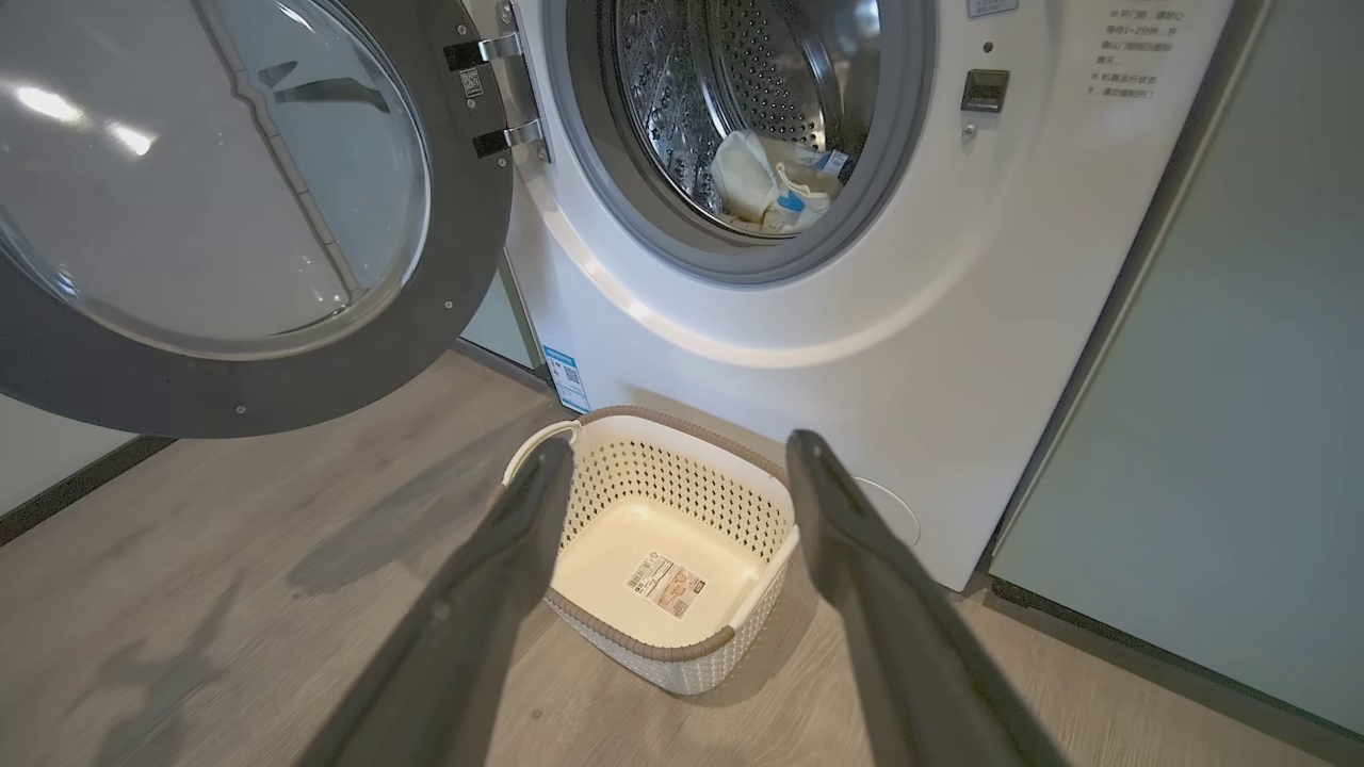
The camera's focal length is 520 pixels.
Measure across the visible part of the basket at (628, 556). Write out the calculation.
Physical span ≈ 24.2 cm
Edge pixels: (584, 635), (701, 429)
Span in the image = √((701 − 584)² + (635 − 429)²) = 237 px
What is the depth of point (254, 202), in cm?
40.5
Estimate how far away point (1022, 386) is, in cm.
36.4
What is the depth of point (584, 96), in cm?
48.6
